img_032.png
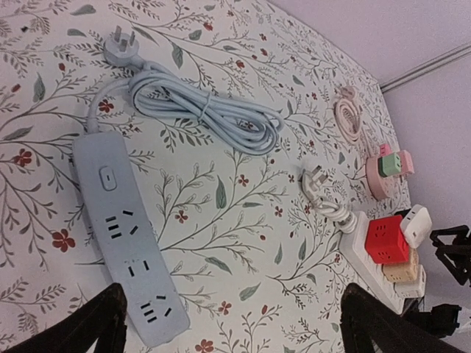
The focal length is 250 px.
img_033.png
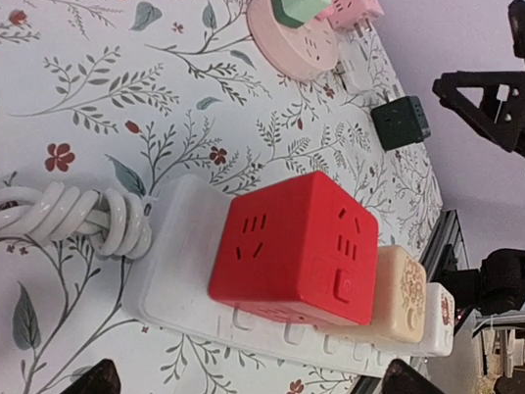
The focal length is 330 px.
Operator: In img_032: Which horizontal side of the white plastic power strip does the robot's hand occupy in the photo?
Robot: Left
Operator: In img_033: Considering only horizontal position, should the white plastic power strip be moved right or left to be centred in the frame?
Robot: Right
